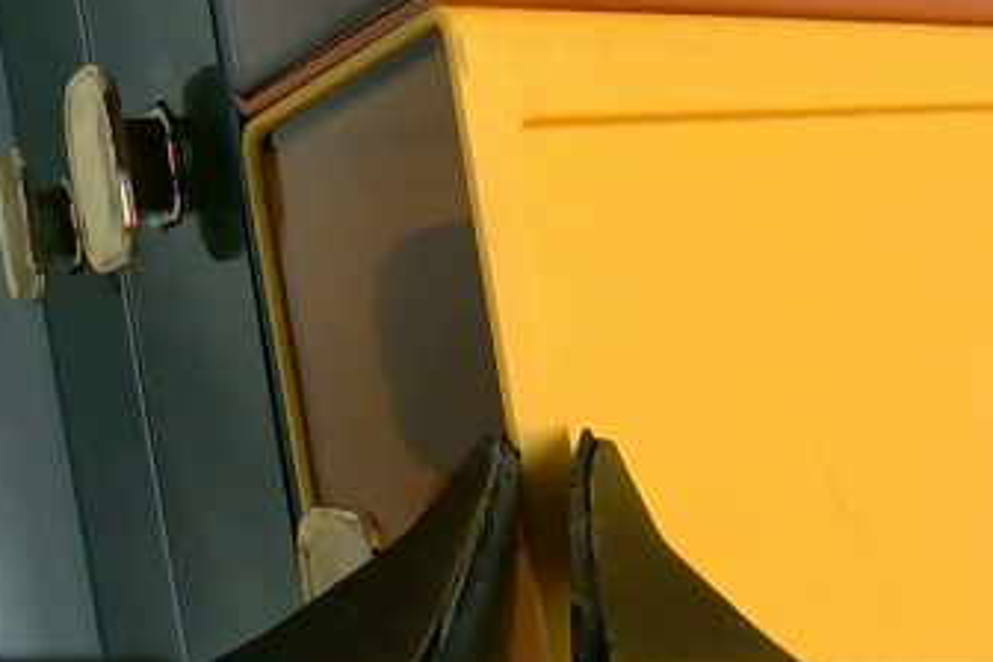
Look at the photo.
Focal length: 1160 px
Along the approach direction, how far is the yellow drawer at <891, 356> past the fingertips (millimetres)? Reply in plain English.
Something like 31 mm.
How far across, left or right, is the yellow drawer at <891, 356> from the jaws (millimetres)? Reply in plain English.
Maybe 52 mm right.
